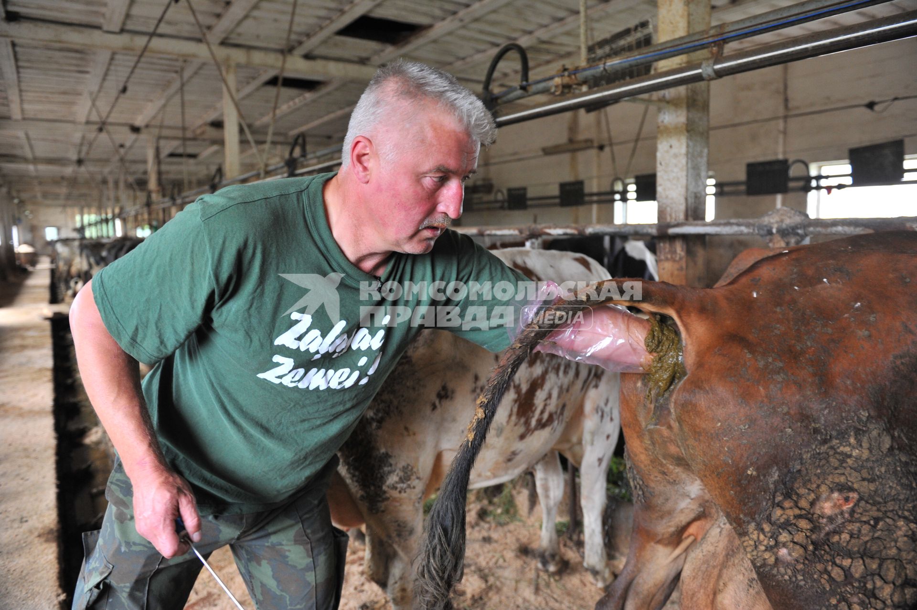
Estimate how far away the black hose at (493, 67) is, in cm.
322.5
